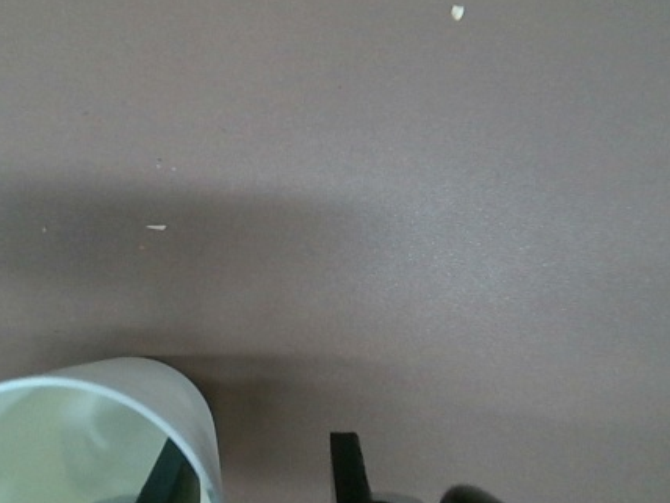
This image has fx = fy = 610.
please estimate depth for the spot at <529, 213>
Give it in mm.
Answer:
212 mm
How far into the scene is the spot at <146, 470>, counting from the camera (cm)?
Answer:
20.6 cm
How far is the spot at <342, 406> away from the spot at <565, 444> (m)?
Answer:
0.079 m
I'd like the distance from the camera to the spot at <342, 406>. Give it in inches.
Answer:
8.2 in
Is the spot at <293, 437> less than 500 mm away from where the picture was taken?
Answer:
Yep
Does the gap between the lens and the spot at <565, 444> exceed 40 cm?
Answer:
Nope
